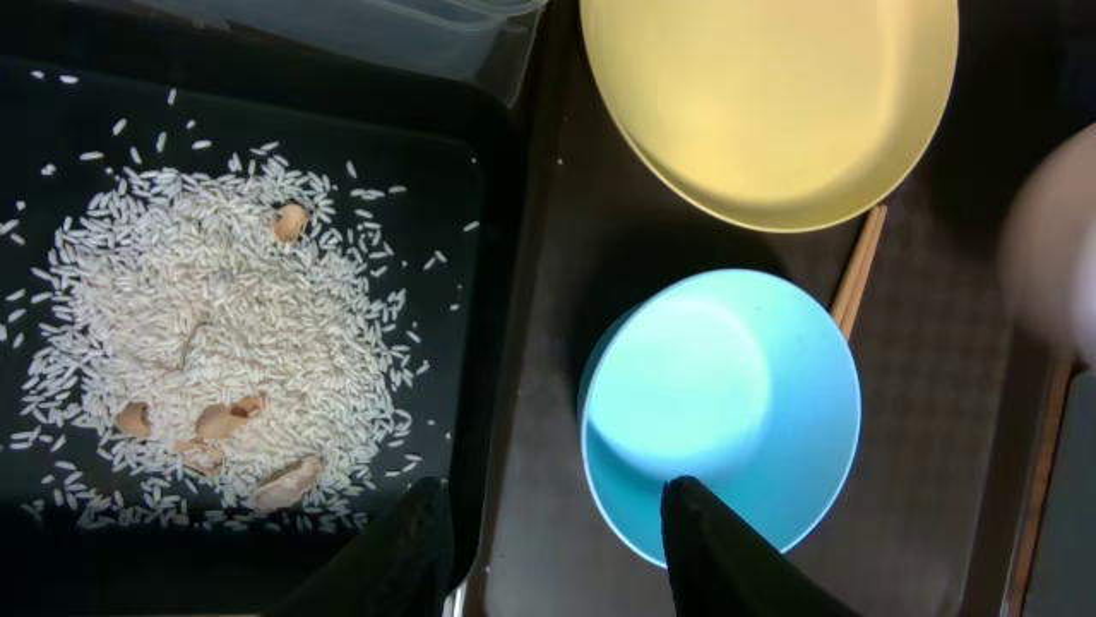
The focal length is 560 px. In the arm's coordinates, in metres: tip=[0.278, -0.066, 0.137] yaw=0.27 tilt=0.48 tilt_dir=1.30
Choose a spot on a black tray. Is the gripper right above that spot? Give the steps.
Black tray: at (423, 134)
Where the gripper would land: (462, 375)
Offset right in the picture: about -0.016 m
Offset up in the picture: about 0.098 m
Picture right, in the arm's axes = (cos(yaw), sin(yaw)) = (cos(0.27), sin(0.27)) = (0.964, 0.267)
Picture up, in the arm's axes = (-sin(yaw), cos(yaw)) = (-0.267, 0.964)
Move = offset right * picture right + offset up * picture up = -0.016 * (0.964, 0.267) + 0.098 * (-0.267, 0.964) = (-0.042, 0.090) m
New position = tip + move = (0.278, -0.066) + (-0.042, 0.090) = (0.236, 0.024) m
Length of the move = sqrt((-0.042)^2 + 0.090^2) = 0.099 m
Lined up (within 0.02 m)? 0.099 >= 0.02, so no
